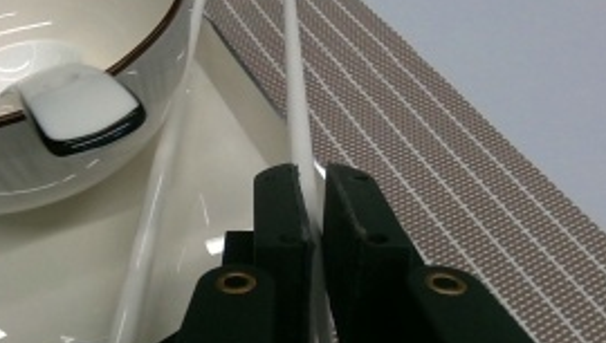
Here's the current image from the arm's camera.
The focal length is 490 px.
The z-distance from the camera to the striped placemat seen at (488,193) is 18 centimeters.
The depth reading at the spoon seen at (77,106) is 8 centimeters.
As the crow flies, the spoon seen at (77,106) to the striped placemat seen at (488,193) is 15 centimeters.
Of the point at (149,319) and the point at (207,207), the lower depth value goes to the point at (149,319).
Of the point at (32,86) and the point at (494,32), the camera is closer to the point at (32,86).
